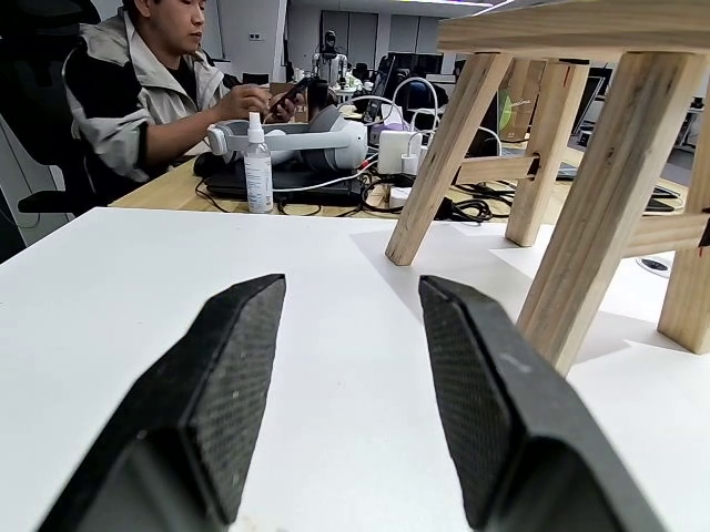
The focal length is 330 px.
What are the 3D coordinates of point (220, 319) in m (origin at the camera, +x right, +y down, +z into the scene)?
(-0.027, 0.009, 0.068)

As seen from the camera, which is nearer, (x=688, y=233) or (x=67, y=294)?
(x=688, y=233)

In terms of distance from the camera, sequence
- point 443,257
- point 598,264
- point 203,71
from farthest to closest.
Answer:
point 203,71 → point 443,257 → point 598,264

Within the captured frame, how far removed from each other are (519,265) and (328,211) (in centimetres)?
29.4

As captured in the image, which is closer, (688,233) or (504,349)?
(504,349)

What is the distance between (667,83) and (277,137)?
20.88 inches

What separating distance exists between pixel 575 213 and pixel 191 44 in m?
1.052

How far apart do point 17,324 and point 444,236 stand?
44.5cm

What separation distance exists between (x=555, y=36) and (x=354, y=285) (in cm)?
23.9

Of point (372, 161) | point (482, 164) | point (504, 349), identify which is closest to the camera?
point (504, 349)

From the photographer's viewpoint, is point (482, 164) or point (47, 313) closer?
point (47, 313)

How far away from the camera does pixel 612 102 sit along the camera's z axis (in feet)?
0.564

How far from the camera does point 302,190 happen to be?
21.70 inches

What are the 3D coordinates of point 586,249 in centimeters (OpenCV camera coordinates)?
(13.0, -1.4, 18.8)

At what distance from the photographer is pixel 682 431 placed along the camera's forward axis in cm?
20.8

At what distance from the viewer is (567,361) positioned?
0.708 ft

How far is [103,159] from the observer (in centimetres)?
81.8

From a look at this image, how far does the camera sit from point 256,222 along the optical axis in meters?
0.462

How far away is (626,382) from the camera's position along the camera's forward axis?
0.802 feet

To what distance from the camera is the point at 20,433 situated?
0.187 metres

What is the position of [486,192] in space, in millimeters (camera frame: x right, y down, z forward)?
(260, -161, 654)

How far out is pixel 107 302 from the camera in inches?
11.63

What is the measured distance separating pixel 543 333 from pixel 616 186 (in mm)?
93
